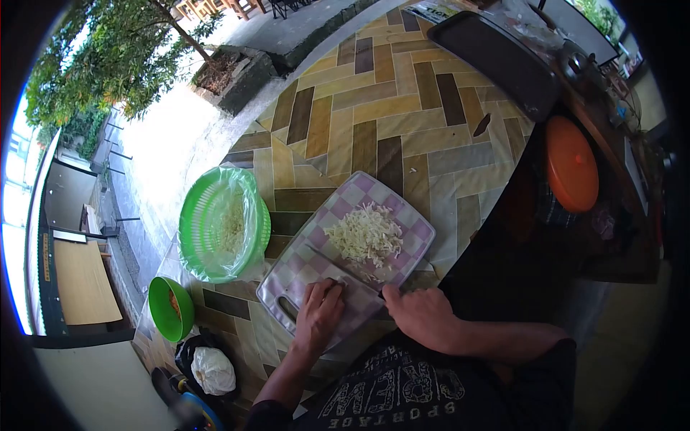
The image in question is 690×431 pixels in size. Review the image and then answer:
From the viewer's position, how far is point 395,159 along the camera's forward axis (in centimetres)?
44.5

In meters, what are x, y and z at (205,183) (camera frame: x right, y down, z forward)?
(-0.290, -0.054, 0.401)

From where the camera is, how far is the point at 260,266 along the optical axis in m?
0.39

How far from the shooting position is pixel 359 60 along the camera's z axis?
51.8 cm

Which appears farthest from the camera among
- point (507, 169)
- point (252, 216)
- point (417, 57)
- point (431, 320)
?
point (417, 57)

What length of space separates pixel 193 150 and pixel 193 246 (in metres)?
2.24

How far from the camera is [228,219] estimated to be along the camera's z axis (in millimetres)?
471

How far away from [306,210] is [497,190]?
0.42 m

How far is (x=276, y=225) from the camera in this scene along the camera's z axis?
1.550ft

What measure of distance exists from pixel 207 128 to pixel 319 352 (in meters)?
2.48

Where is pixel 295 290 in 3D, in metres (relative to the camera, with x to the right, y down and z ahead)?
(-0.096, 0.165, 0.426)

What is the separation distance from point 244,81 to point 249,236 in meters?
2.03

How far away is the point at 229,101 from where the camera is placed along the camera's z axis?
1.75 m

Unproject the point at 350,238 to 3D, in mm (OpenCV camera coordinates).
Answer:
(15, 53, 404)

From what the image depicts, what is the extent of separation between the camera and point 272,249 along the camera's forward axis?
467mm

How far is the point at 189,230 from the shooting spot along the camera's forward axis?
400 mm

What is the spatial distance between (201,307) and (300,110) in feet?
1.96

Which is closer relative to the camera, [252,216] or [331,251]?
[252,216]

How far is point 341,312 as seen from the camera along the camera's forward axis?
15.08 inches

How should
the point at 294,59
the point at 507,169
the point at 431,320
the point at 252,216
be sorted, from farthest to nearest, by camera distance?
the point at 294,59, the point at 507,169, the point at 252,216, the point at 431,320

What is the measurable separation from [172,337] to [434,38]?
1.18 m

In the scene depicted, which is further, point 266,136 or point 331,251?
point 266,136

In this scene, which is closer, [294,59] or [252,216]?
[252,216]
